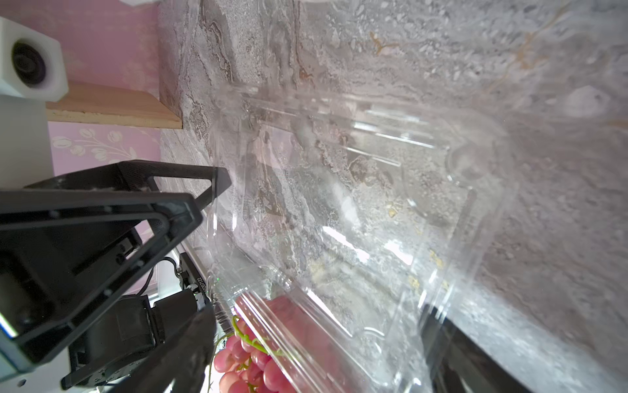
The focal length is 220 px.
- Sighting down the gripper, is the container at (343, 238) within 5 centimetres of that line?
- Yes.
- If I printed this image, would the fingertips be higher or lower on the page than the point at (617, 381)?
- Higher.
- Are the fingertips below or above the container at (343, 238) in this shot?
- Below.
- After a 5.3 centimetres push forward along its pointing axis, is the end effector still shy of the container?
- Yes.
